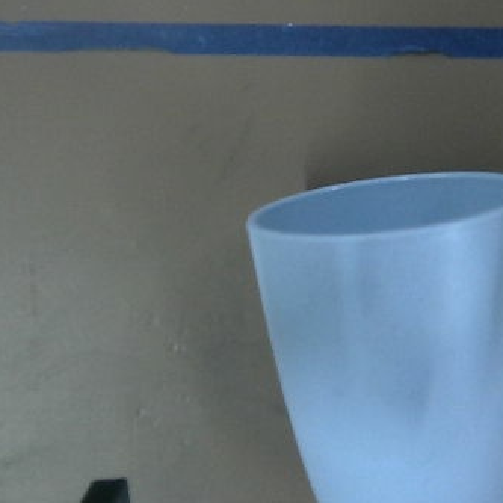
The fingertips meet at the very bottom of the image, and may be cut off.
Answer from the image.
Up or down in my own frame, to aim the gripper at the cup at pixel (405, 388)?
Move up.
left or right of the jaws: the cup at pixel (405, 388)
The answer is right.
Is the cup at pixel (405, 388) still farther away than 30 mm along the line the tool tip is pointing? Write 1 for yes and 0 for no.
0
